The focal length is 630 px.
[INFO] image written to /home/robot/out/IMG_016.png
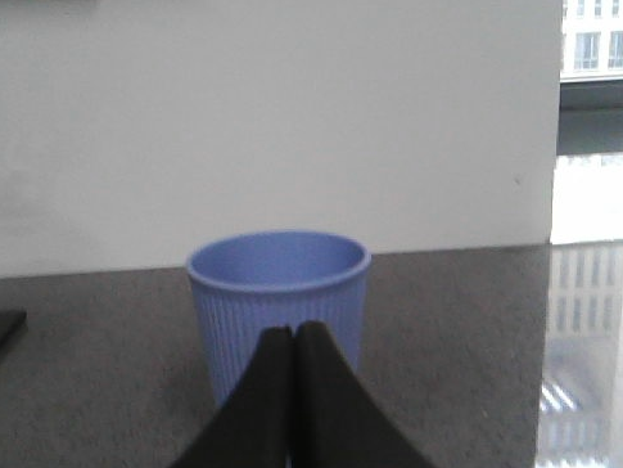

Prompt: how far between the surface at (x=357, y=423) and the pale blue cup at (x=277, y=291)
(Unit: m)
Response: 0.168

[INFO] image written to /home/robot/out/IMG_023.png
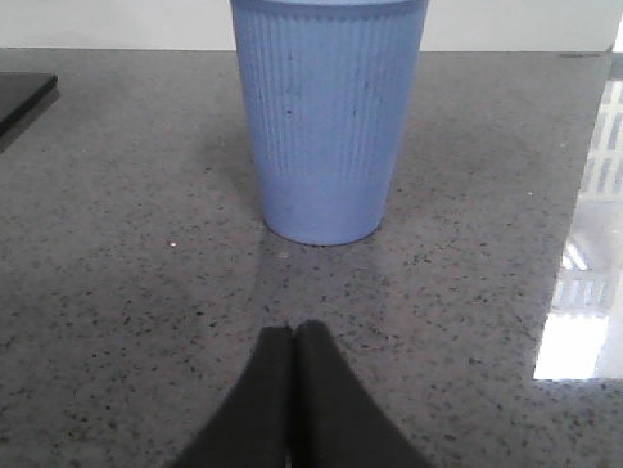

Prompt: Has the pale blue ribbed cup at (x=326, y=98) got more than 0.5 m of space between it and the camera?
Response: No

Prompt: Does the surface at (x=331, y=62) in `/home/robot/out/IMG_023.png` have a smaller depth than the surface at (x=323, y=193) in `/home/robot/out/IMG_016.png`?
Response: Yes

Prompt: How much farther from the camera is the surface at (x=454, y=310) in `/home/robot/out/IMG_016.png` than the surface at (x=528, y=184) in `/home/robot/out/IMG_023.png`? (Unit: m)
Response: 0.146

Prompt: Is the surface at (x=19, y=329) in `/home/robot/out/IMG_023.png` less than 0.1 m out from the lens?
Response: No

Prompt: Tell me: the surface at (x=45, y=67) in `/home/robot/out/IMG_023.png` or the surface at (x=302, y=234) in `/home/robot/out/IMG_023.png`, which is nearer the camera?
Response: surface at (x=302, y=234) in `/home/robot/out/IMG_023.png`

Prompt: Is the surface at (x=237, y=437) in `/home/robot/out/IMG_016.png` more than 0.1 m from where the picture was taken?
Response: No

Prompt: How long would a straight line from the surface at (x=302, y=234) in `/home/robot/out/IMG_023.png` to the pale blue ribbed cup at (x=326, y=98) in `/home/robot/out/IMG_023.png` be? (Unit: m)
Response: 0.067

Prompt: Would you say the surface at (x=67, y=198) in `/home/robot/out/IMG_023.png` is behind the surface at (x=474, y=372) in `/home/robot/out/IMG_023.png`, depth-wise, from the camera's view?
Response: Yes

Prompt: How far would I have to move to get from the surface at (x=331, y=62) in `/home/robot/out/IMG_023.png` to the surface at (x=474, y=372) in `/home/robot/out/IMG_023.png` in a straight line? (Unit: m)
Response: 0.119

